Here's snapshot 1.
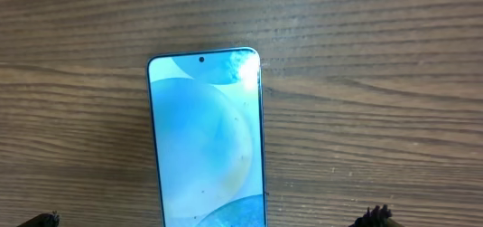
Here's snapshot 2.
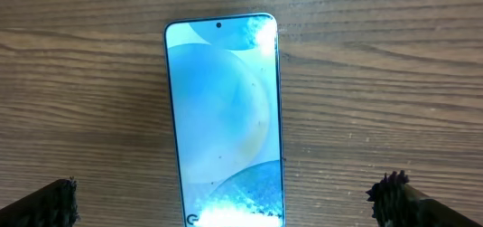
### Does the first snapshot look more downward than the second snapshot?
No

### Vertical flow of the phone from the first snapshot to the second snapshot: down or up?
Up

